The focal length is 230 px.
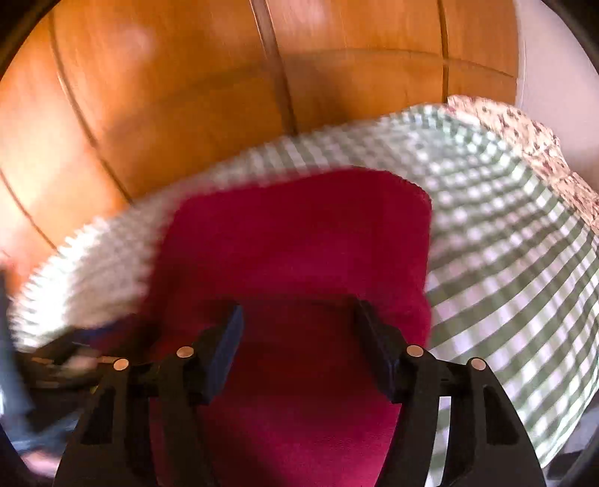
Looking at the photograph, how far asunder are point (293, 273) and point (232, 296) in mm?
36

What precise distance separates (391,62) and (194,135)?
404 mm

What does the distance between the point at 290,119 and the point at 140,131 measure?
28.3 centimetres

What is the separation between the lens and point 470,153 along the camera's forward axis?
0.808ft

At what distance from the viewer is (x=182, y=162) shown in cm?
37.9

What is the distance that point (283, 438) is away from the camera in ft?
0.245

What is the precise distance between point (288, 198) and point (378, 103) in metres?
0.376

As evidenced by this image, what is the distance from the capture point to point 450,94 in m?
0.370

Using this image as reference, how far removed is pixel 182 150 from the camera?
0.362m

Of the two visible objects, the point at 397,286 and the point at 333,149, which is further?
the point at 333,149

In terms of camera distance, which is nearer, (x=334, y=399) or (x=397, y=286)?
(x=334, y=399)

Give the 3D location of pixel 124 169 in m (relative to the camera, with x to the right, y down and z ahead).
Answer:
(-0.353, -0.163, 0.341)

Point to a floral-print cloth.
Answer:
(524, 127)

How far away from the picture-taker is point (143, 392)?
5.3 centimetres

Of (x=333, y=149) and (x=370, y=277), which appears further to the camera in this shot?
(x=333, y=149)

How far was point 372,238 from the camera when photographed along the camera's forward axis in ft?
0.439

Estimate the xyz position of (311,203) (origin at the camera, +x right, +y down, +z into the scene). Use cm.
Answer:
(0.7, -3.3, 16.0)

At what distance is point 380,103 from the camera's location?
379 millimetres
